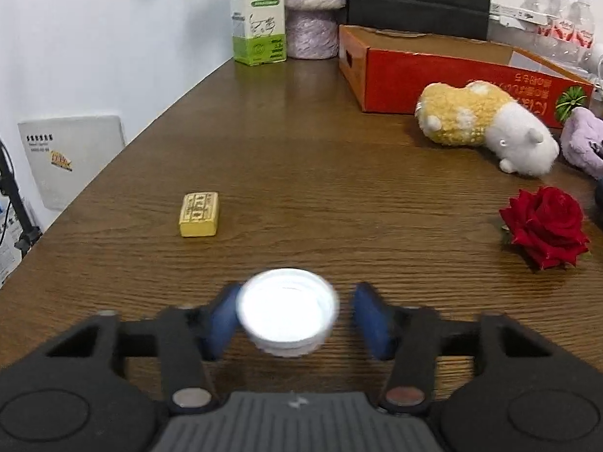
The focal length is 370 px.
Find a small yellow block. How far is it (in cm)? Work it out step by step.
Pixel: (199, 214)
Edges: (179, 214), (219, 214)
Size in the image = 219 - 179 = 40 px
Physical size ≈ 2.4 cm
Depth = focal length * physical size / size in the image = 370 * 2.4 / 40 = 22.2 cm
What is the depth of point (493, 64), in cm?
34.2
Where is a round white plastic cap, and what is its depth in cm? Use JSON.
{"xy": [287, 312], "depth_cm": 13.4}
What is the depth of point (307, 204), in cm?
24.0
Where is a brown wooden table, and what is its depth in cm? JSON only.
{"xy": [302, 170], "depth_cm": 27.8}
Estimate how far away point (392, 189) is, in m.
0.26
